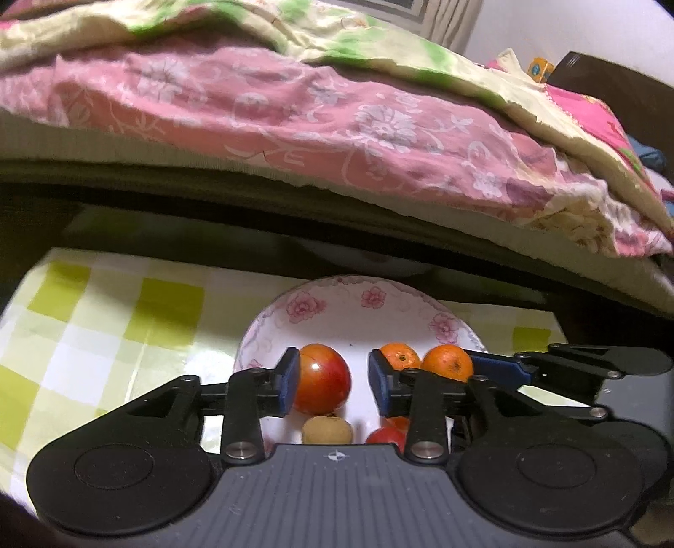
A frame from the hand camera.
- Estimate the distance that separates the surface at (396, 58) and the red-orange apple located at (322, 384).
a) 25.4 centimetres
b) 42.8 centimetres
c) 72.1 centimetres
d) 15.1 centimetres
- a
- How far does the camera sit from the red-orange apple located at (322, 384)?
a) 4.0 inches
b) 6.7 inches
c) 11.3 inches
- b
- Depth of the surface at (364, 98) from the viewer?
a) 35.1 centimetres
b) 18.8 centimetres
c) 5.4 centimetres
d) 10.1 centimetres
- b
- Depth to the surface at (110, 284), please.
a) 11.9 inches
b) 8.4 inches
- b
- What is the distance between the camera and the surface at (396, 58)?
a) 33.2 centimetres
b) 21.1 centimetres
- b
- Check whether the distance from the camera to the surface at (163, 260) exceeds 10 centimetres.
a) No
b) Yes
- b
